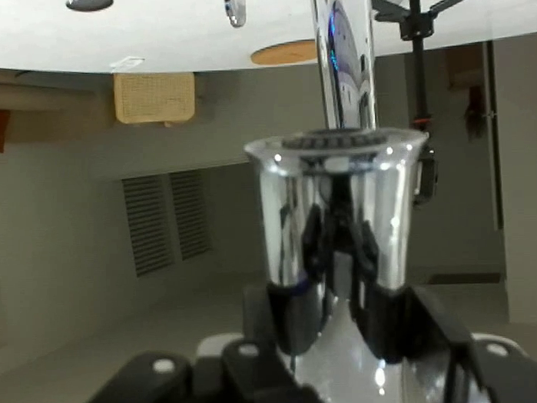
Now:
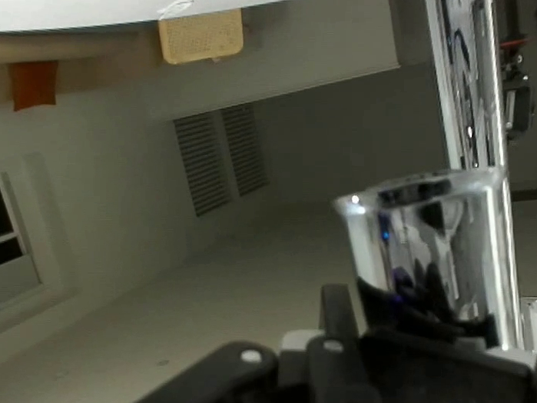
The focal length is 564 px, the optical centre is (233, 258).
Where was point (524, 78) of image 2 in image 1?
[431, 151]
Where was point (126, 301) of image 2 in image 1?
[55, 358]
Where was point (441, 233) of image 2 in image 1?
moved
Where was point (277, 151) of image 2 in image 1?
[222, 218]
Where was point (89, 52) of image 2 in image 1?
[43, 106]
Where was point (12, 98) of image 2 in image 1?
out of view
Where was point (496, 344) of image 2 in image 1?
moved
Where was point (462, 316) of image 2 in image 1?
moved
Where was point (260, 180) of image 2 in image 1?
[204, 245]
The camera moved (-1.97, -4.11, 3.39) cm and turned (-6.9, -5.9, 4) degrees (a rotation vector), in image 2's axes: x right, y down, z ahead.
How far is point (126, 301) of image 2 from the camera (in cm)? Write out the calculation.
In image 1: (55, 358)
Lens distortion: small
With the camera's turn undone = (55, 358) rotated by (6.9, 5.9, -4) degrees = (124, 297)
Shift in y = 297 - 301 = -4 px, too small to triangulate
Depth by eye ≈ 575.3 cm
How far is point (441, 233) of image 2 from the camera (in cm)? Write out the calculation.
In image 1: it moved, so can't triangulate
Depth by eye ≈ 13.2 cm
